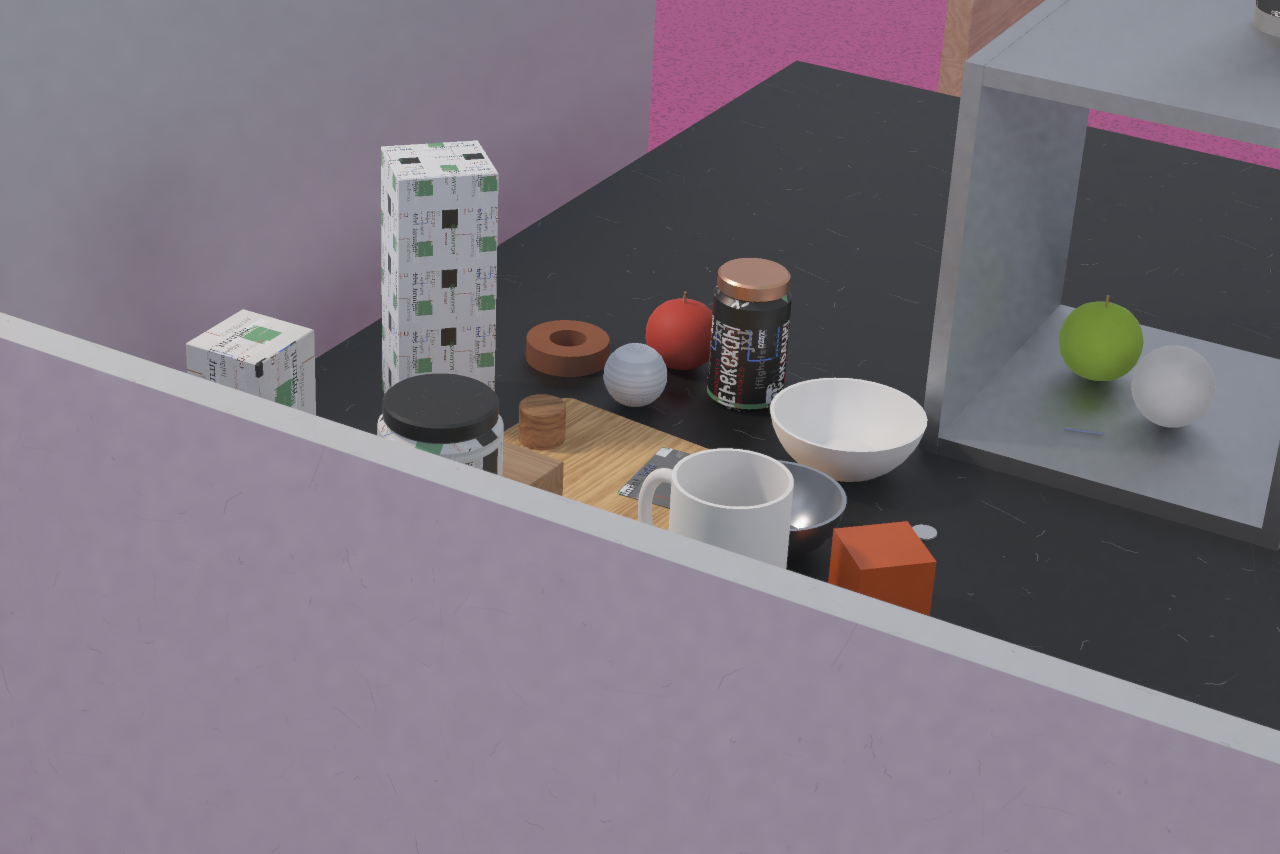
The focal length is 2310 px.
> Width of the jar at x=749, y=334 greater than 0.045 metres?
Yes
> Width of the ball at x=635, y=375 greater than 0.021 metres?
Yes
> From end to end, how long is the jar at x=749, y=334? Use a full sentence.
The actual length of the jar at x=749, y=334 is close to 0.13 metres.
> If I'm looking through this camera, how far away is the coin at x=925, y=532? Use a full sentence.
Along the camera's viewing axis, the coin at x=925, y=532 is 1.75 metres out.
> How far apart are the coin at x=925, y=532 and the jar at x=749, y=334 in real space, point to point? Use a full sentence.
In the real scene, the coin at x=925, y=532 and the jar at x=749, y=334 are separated by 0.23 metres, point to point.
